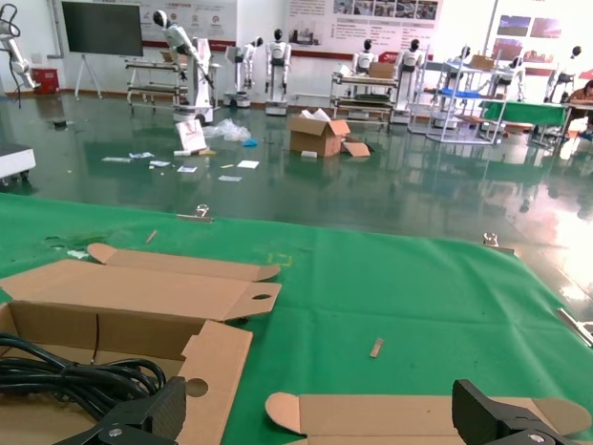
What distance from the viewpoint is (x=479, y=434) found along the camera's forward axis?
0.427ft

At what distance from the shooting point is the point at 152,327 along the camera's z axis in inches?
15.63

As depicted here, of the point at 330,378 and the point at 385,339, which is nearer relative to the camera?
the point at 330,378

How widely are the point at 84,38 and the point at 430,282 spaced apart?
676.5 centimetres

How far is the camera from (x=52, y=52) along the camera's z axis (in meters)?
5.738

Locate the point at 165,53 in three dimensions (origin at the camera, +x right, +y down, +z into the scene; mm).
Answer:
(-1923, -2480, 5505)

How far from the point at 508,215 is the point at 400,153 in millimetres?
1722

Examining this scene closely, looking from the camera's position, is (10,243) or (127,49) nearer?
(10,243)

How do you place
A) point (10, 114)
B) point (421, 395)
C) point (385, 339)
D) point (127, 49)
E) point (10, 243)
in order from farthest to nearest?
point (127, 49)
point (10, 114)
point (10, 243)
point (385, 339)
point (421, 395)

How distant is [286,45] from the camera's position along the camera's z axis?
18.132 ft

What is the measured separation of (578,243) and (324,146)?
246.7 centimetres

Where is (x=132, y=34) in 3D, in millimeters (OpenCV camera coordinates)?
(-2466, -2820, 5613)

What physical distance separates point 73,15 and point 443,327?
690.4 cm

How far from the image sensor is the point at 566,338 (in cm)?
47.7

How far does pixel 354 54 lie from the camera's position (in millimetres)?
5576

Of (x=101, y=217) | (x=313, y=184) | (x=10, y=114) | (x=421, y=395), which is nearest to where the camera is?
(x=421, y=395)

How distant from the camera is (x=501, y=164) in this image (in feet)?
13.863

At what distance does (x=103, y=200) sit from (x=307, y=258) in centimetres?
255.7

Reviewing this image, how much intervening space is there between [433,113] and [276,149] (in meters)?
2.603

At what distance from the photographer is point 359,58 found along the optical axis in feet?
17.954

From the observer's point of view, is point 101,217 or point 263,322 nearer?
point 263,322

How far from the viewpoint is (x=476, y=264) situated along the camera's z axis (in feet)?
2.125

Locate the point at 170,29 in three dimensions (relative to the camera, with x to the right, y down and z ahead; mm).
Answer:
(-1463, -2247, 4344)
